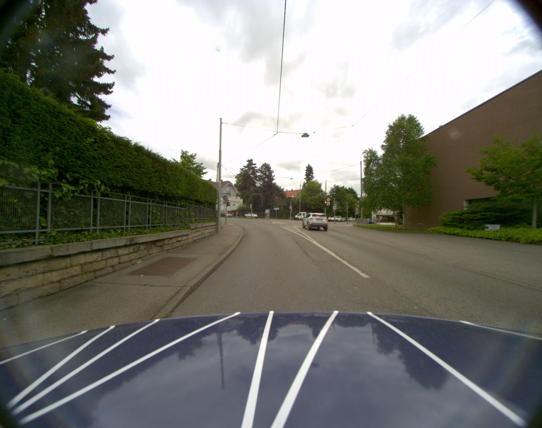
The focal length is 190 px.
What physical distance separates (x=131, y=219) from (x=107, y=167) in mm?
1598

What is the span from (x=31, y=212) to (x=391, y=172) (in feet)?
69.1

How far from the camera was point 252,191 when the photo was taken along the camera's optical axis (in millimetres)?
56576

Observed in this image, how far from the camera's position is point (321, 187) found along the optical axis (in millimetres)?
52749

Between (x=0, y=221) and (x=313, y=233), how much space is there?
1544 cm

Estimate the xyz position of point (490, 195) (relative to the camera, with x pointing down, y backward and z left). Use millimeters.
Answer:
(-1519, -13915, -16000)

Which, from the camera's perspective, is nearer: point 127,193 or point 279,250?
point 127,193

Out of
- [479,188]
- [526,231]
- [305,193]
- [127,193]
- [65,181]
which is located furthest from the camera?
[305,193]

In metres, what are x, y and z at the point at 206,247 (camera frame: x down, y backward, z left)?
(1.40, -8.62, 2.98)

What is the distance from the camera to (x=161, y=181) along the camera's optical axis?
6028 mm

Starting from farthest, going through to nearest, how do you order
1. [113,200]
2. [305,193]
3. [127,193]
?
[305,193] → [127,193] → [113,200]

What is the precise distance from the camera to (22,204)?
285 centimetres

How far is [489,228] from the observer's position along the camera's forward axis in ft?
39.1

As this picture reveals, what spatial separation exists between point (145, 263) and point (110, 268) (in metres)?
1.17

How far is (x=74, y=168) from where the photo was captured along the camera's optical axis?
3477 millimetres

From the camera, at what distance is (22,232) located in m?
2.88

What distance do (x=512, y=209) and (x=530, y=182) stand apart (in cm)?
235

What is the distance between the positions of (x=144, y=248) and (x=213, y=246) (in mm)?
3505

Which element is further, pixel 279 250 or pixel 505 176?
pixel 505 176

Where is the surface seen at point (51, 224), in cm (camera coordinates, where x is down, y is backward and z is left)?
(15, -329, 381)

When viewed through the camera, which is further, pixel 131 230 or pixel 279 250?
pixel 279 250

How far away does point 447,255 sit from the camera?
833cm

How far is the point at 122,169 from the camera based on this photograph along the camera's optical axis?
4480mm
